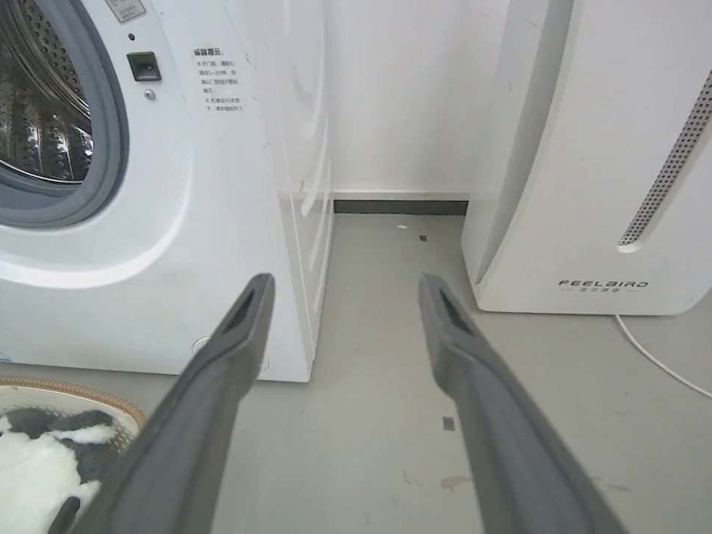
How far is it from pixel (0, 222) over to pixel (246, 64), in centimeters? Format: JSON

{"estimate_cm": 38.4}

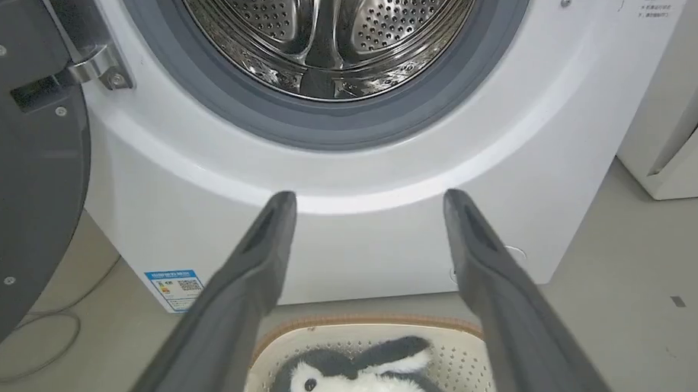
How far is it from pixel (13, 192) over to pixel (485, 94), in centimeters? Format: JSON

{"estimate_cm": 41.8}

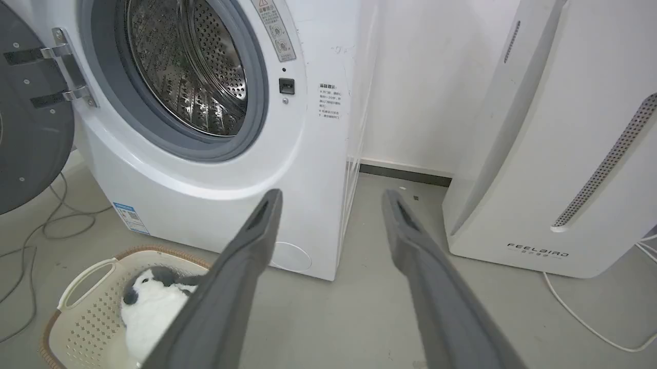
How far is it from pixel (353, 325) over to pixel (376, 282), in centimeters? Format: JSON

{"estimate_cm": 12.7}

